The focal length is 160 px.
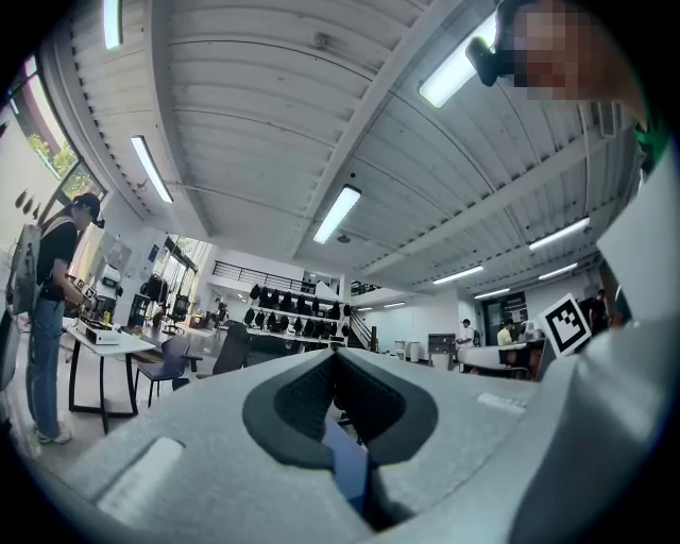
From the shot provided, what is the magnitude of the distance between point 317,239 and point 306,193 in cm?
71.6

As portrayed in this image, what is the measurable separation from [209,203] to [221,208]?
235 millimetres

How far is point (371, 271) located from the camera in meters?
4.071

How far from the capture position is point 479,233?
234.9 centimetres

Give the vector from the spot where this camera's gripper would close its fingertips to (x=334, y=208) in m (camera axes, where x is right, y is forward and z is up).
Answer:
(-0.060, 1.719, 0.784)

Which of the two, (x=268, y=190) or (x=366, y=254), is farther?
(x=366, y=254)

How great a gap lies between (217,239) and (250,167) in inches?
89.34

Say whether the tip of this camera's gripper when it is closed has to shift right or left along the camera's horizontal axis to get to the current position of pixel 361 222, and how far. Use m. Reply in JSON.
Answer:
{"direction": "right", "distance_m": 0.377}

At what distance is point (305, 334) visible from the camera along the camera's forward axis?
294.2 centimetres

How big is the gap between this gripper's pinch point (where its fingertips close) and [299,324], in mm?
3008

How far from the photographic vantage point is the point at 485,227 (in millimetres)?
2203

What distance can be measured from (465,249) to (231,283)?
321.85 inches

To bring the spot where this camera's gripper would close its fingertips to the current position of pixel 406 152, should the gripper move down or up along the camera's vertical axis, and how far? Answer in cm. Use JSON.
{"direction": "up", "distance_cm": 130.6}

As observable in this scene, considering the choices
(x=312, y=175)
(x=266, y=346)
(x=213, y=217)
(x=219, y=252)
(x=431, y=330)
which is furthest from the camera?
(x=219, y=252)

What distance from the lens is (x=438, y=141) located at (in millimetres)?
1214

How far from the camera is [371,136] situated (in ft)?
4.280

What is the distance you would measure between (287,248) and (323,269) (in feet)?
3.415

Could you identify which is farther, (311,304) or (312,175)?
(311,304)

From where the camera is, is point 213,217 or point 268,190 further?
point 213,217

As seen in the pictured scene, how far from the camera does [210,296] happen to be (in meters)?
6.559

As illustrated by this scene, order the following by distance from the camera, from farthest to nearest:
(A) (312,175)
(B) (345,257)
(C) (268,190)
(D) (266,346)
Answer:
(B) (345,257)
(C) (268,190)
(A) (312,175)
(D) (266,346)

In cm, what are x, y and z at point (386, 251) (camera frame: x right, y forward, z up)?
(103.3, 338.6, 41.5)

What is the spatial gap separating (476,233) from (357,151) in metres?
2.555

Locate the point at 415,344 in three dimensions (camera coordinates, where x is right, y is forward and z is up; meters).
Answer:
(2.812, 5.209, -2.710)

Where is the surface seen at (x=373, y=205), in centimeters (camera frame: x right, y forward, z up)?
(50.5, 220.4, 94.0)

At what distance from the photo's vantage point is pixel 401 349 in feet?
18.121

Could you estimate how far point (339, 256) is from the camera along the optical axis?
3.813 m
